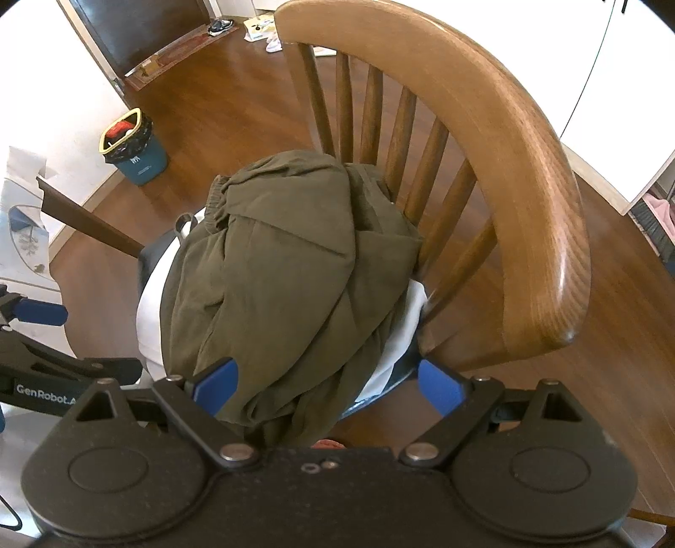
What's the distance from my viewpoint to the spot at pixel 151,211? Report lengths in meters.
=> 1.074 metres
What's the distance from my viewpoint to the spot at pixel 595,222? Report lengths in meters.
=> 0.825 metres
What's the distance from my viewpoint to the spot at pixel 220,169? Report lengths in meters.
=> 1.088 metres
What's the distance from my viewpoint to the spot at pixel 309,176? Report lengths in meters.
=> 0.320 metres
What's the distance from my viewpoint to the spot at pixel 414,264? Report lengths in meters.
=> 0.336 metres
What's the distance from my viewpoint to the spot at pixel 476,490? Report lengths in meters.
=> 0.043 metres
